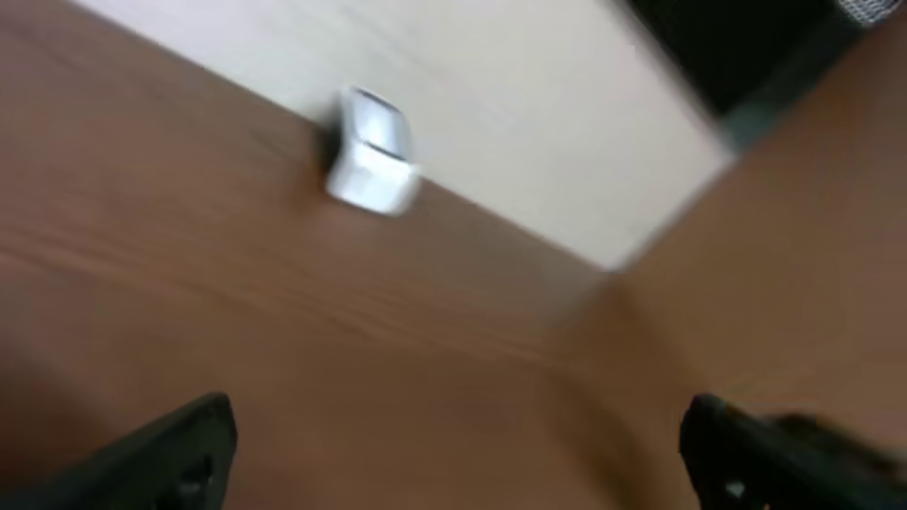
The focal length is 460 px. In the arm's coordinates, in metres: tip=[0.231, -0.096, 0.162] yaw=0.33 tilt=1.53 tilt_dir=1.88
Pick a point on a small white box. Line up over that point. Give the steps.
Small white box: at (373, 179)
Going straight down, the gripper lands: below the picture
Offset right in the picture ≈ -0.019 m
Offset up in the picture ≈ 0.400 m
Picture right, in the arm's axes = (cos(yaw), sin(yaw)) = (cos(0.33), sin(0.33)) = (0.946, 0.324)
Picture up, in the arm's axes = (-sin(yaw), cos(yaw)) = (-0.324, 0.946)
Move = offset right × picture right + offset up × picture up = -0.019 × (0.946, 0.324) + 0.400 × (-0.324, 0.946) = (-0.148, 0.372) m
Target = tip + move = (0.231, -0.096) + (-0.148, 0.372) = (0.083, 0.276) m
Length of the move = √((-0.148)² + 0.372²) = 0.400 m
Lined up to begin with (within 0.02 m)? 0.400 ≥ 0.02, so no
